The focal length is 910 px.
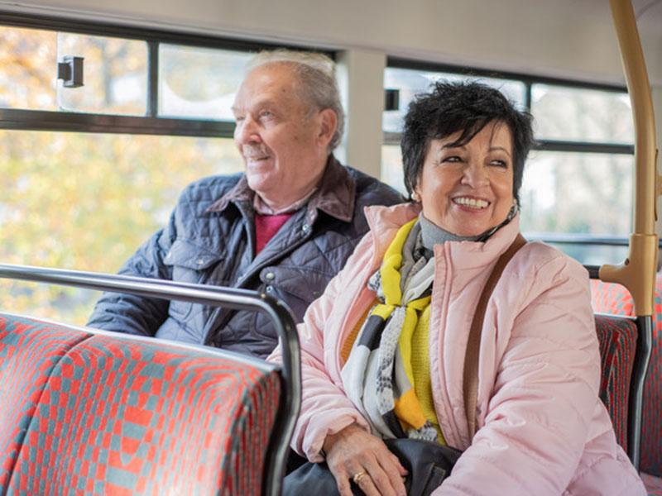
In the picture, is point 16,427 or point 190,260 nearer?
point 16,427

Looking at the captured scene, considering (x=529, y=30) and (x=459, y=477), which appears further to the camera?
(x=529, y=30)

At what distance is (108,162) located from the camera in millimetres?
3756

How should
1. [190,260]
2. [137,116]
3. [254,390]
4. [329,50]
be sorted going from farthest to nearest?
[329,50]
[137,116]
[190,260]
[254,390]

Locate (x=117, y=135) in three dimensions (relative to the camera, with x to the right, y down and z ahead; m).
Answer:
(-0.87, -0.46, 3.70)

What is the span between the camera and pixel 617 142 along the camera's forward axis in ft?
19.9

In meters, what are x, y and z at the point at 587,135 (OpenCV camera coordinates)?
(1.64, -0.72, 5.85)

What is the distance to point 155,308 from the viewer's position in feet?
9.29

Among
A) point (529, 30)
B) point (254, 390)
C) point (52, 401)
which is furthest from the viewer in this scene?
point (529, 30)

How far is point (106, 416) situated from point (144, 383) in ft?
0.31

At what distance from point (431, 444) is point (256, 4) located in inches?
107

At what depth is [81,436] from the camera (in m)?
1.56

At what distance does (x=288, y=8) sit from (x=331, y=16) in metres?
0.26

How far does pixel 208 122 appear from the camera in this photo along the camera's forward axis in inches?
158

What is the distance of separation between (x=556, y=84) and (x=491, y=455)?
4452 mm

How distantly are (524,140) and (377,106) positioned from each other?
262 cm

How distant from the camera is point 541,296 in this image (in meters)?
1.83

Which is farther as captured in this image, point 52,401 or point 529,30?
point 529,30

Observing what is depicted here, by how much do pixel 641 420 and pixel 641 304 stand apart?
41 cm

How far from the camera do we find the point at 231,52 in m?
4.14

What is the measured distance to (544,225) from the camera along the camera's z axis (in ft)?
19.9

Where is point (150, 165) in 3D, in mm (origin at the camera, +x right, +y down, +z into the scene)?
(-766, -349, 3869)

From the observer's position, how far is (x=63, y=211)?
148 inches
